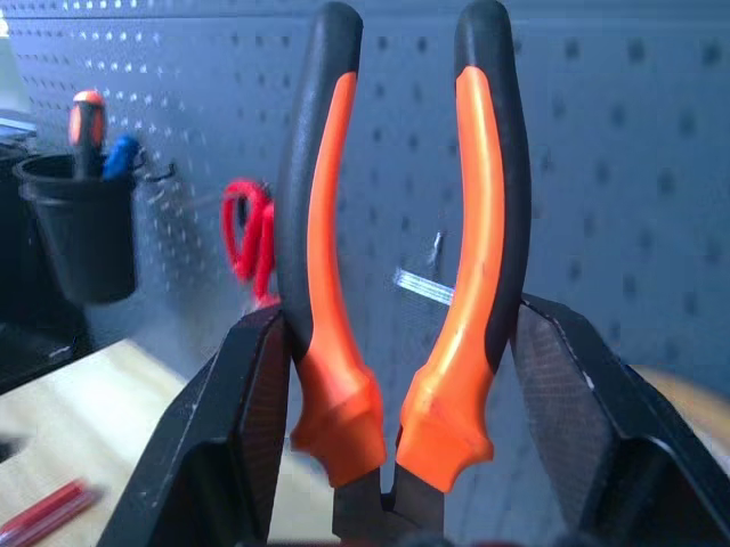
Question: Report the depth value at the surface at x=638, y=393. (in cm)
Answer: approximately 6.6 cm

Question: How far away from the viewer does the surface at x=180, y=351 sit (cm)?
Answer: approximately 50.4 cm

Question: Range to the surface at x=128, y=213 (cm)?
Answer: approximately 37.8 cm

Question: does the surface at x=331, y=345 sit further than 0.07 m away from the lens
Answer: yep

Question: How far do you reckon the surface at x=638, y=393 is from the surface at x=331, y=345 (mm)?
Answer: approximately 52 mm

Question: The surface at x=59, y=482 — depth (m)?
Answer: approximately 0.413 m

